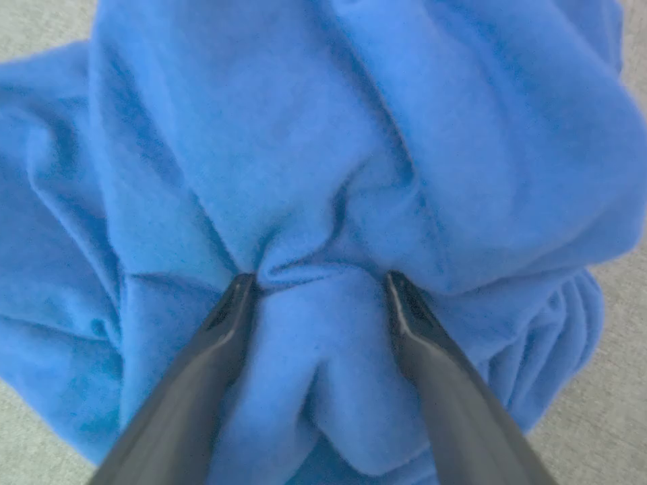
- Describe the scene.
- A crumpled piece of soft blue fabric lies on a plain, light greyish surface. Two dark gripper fingers reach in from the bottom of the view, with part of the fabric bunched between them.
- what depth is pixel (x=420, y=96) at
Roughly is fine.
- From the viewpoint of this photo, pixel (x=420, y=96) is 81 millimeters away.
- Tell me the distance from the viewpoint to the garment at (x=375, y=135). Roughly is fine.
- Seen from the camera, the garment at (x=375, y=135) lies at a depth of 90 millimeters.
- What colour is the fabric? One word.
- Blue
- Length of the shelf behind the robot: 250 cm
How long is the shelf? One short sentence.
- The shelf is 250 cm long.
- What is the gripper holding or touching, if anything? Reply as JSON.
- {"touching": "blue fabric"}
